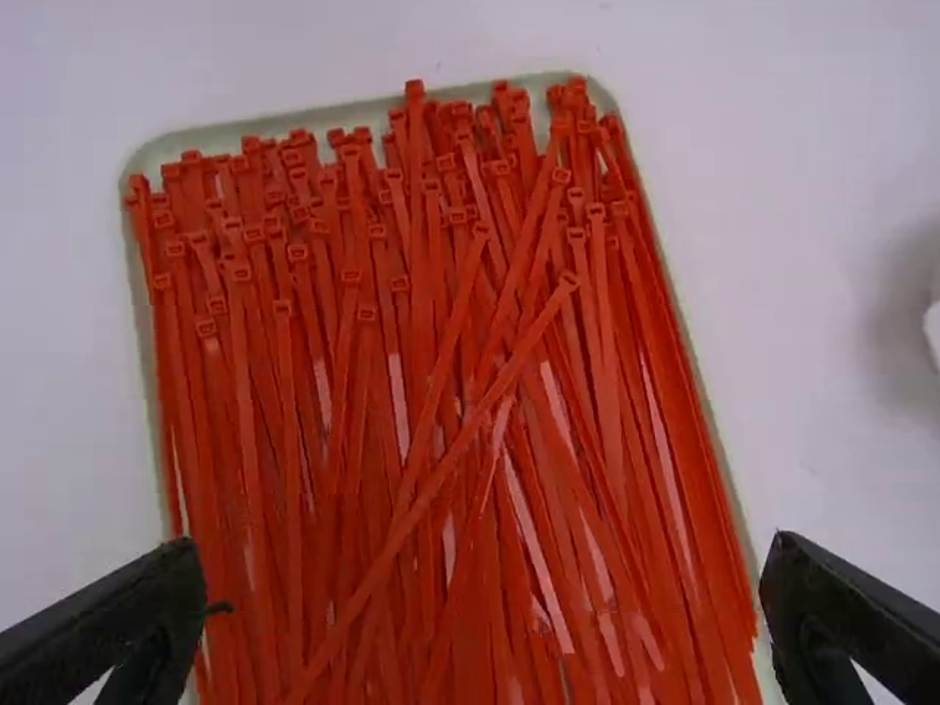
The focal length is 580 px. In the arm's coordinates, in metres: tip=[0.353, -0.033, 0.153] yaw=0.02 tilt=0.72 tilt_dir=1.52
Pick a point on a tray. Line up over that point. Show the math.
Tray: at (140, 154)
Going straight down, the gripper lands at: (462, 530)
Offset right in the picture ≈ -0.165 m
Offset up in the picture ≈ 0.184 m
Picture right, in the arm's axes = (cos(yaw), sin(yaw)) = (cos(0.02), sin(0.02)) = (1.000, 0.020)
Picture up, in the arm's axes = (-sin(yaw), cos(yaw)) = (-0.020, 1.000)
Move = offset right × picture right + offset up × picture up = -0.165 × (1.000, 0.020) + 0.184 × (-0.020, 1.000) = (-0.169, 0.181) m
New position = tip + move = (0.353, -0.033) + (-0.169, 0.181) = (0.184, 0.148) m
Length of the move = √((-0.169)² + 0.181²) = 0.248 m
Already lined up (within 0.02 m)? 0.248 ≥ 0.02, so no
